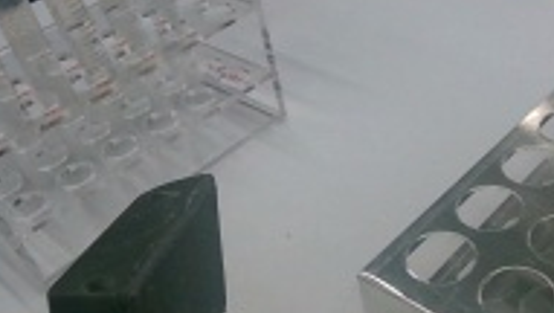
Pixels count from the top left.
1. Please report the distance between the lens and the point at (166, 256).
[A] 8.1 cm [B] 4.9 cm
A
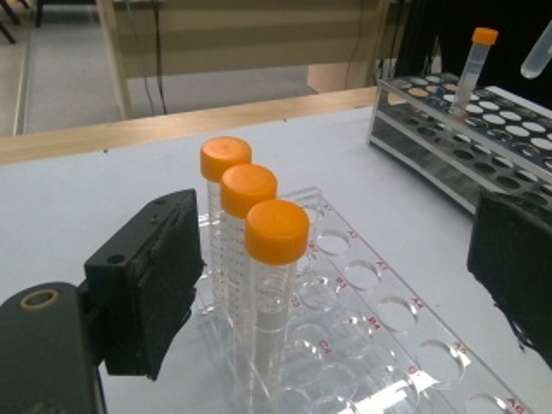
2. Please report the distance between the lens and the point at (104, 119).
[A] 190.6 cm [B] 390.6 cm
A
